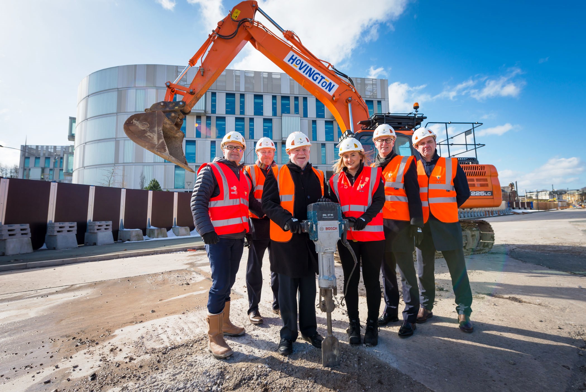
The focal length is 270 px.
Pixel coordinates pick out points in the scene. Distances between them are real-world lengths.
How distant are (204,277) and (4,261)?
247 inches

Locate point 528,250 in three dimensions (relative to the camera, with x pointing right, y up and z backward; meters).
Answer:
(6.59, -1.52, -7.46)

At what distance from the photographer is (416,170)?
10.8 feet

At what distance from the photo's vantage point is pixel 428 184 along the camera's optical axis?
11.2 feet

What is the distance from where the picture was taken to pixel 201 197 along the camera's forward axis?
8.82 ft

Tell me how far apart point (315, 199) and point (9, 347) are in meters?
3.47

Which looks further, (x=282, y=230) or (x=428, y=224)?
(x=428, y=224)

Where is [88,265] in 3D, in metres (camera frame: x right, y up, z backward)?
(-5.41, -1.82, -7.05)

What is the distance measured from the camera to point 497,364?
2285 millimetres

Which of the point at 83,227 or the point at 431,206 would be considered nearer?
the point at 431,206

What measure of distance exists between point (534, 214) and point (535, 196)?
66.9m

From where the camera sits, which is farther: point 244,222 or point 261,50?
point 261,50

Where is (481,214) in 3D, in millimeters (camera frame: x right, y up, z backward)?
(6698, -664, -9469)

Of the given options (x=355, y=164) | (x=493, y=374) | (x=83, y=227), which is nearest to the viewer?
(x=493, y=374)

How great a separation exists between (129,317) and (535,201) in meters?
63.5

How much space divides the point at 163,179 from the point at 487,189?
102ft

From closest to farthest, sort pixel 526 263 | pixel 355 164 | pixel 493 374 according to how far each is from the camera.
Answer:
pixel 493 374 → pixel 355 164 → pixel 526 263

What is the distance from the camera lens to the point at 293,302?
2.69m

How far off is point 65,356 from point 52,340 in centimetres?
53

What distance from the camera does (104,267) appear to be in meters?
6.68

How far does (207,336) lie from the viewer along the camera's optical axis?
113 inches

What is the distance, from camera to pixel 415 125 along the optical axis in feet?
20.9

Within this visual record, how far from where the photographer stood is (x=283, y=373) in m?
2.19
